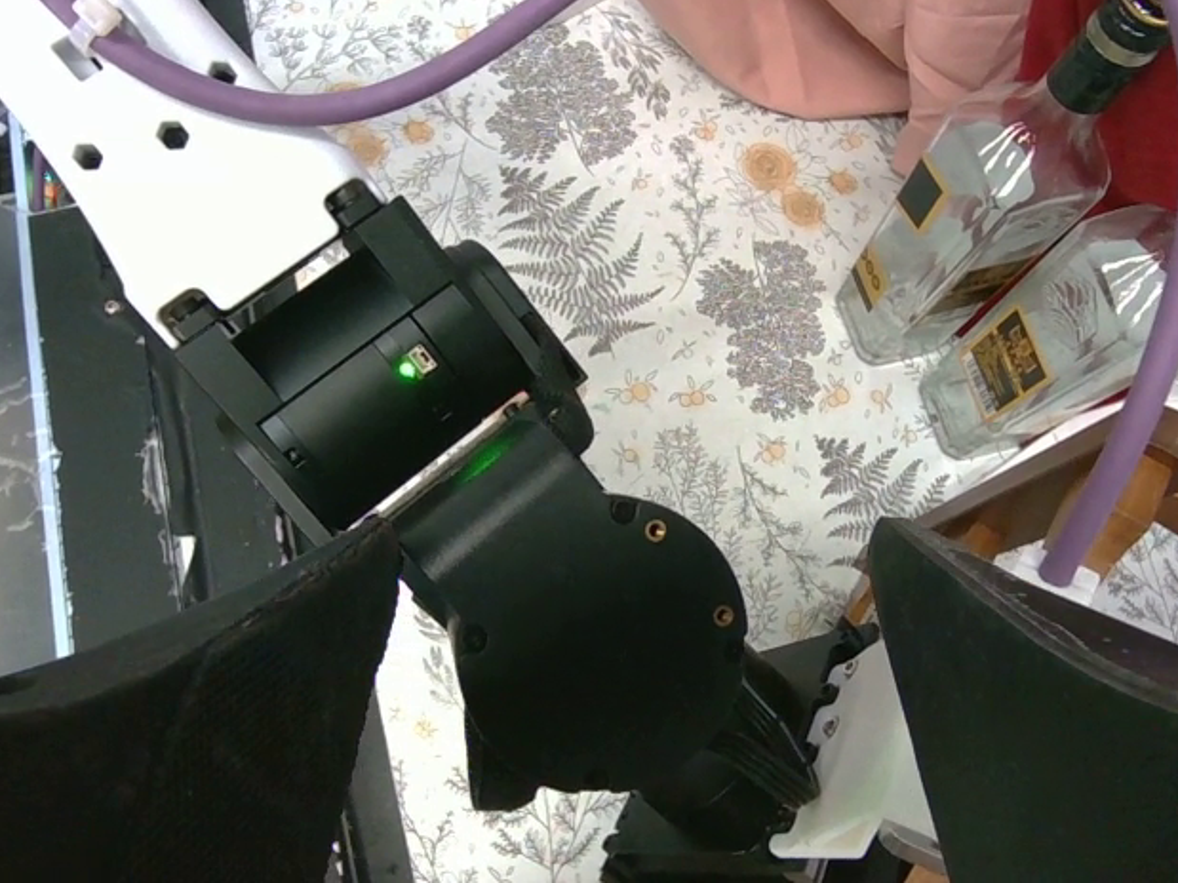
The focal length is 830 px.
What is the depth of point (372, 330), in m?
0.20
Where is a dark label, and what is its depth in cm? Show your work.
Pixel: (1001, 360)
Endpoints: (986, 329), (1018, 400)
Apparent size = √((1018 - 986)² + (400 - 329)²) = 78 px
Physical size ≈ 4.3 cm
Distance = focal length · physical size / apparent size = 830 · 4.3 / 78 = 45.8 cm
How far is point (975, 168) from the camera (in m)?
0.39
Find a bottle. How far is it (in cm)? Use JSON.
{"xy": [1001, 187], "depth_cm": 38.0}
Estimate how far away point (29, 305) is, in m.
0.51
